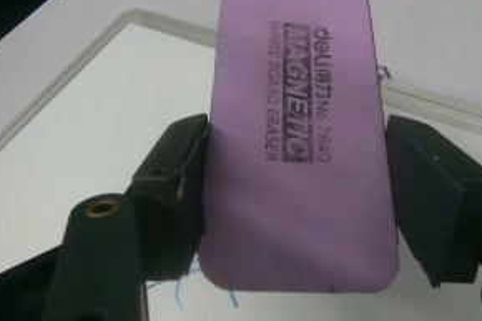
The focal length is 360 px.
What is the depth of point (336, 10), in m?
0.110
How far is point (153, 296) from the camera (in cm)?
19.0
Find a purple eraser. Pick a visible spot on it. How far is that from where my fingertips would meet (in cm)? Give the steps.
Where the fingertips would meet: at (288, 145), depth ≈ 11.2 cm
Purple eraser: at (298, 237), depth ≈ 8.6 cm
Ahead = object depth − fingertip depth = 8.6 − 11.2 = -2.6 cm
Right of the fingertips ≈ 0.0 cm
Down from the fingertips ≈ 2.0 cm
Total distance = √(ahead² + right² + down²) = √((-2.6)² + 0.0² + 2.0²) = 3.3 cm
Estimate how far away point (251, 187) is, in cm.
8.9
